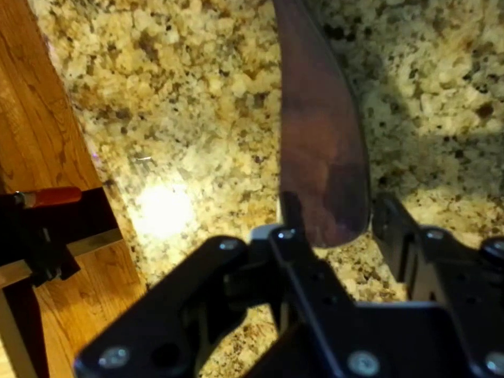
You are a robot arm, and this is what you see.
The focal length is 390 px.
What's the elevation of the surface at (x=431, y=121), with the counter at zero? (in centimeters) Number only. 0.0
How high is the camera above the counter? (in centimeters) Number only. 24.1
